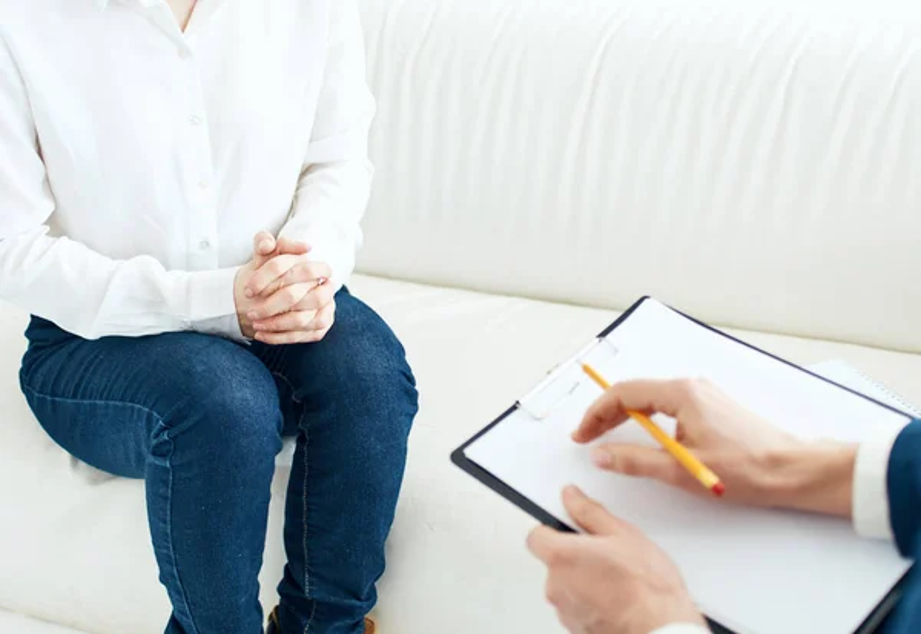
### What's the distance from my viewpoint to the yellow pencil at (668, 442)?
Approx. 38.2 inches.

